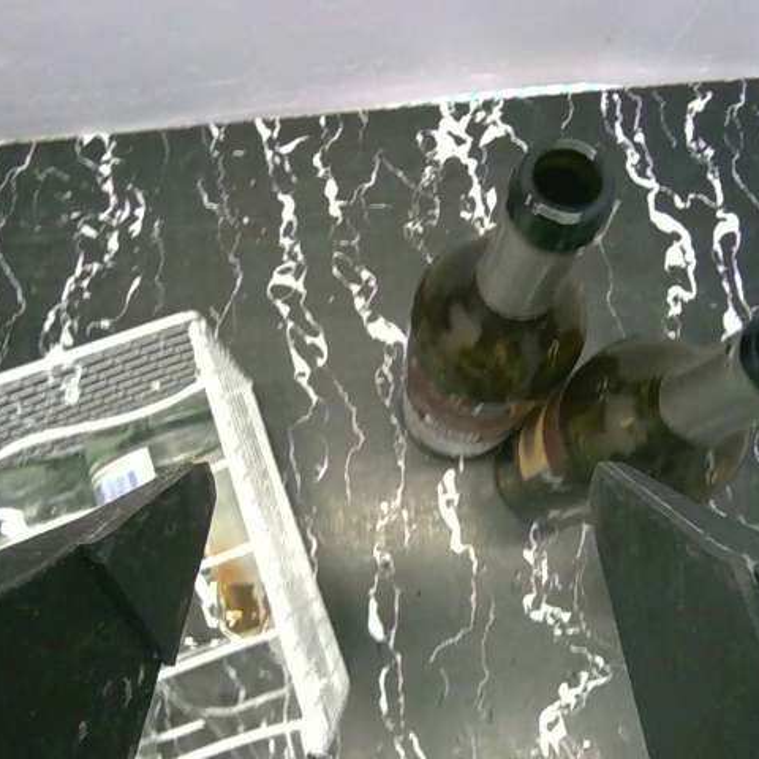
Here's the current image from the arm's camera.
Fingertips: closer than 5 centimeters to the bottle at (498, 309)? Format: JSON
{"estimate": false}

